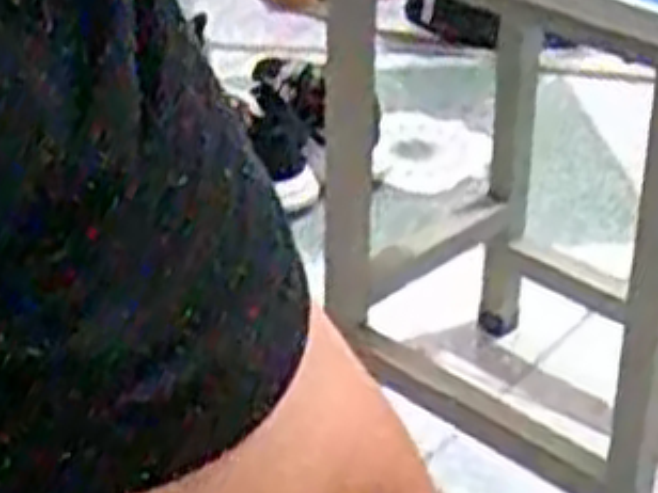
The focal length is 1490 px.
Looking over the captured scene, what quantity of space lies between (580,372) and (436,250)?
166 millimetres

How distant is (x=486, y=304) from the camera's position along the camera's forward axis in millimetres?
1273

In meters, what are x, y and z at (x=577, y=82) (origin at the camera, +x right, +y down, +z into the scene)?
(0.293, -0.193, 1.743)

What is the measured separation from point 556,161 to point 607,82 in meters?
0.13

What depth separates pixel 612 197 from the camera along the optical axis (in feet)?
5.01

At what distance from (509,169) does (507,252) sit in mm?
80

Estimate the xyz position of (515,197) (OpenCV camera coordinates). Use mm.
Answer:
(153, -40, 1214)

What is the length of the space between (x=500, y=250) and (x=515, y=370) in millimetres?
107

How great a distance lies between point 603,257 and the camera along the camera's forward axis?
1.30 metres

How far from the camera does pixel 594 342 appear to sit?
119.4 cm

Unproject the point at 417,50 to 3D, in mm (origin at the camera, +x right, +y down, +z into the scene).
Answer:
(112, -247, 1869)

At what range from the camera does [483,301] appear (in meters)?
1.27

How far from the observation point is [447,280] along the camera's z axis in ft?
4.21

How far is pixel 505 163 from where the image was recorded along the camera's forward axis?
1213 mm

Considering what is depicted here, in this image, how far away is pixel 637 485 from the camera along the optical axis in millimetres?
986

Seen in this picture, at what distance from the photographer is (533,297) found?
1.23 meters
